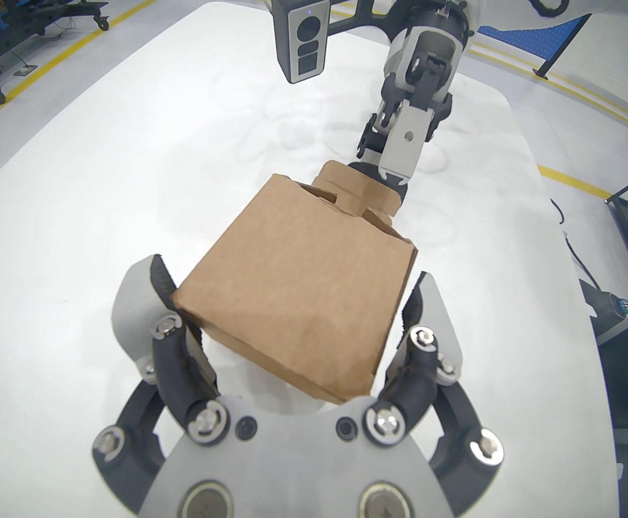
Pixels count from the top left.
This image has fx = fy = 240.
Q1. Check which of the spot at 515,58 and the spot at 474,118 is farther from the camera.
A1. The spot at 515,58 is the more distant one.

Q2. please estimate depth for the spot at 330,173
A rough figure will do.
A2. It's 17 centimetres away.

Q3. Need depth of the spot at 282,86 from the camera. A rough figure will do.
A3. 30 centimetres from the camera.

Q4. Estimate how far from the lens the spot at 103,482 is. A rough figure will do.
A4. I'd say 11 centimetres.

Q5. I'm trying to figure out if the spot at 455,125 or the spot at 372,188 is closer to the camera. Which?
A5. The spot at 372,188, it seems.

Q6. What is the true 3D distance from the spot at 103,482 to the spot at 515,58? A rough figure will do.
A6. Best guess: 360 centimetres.

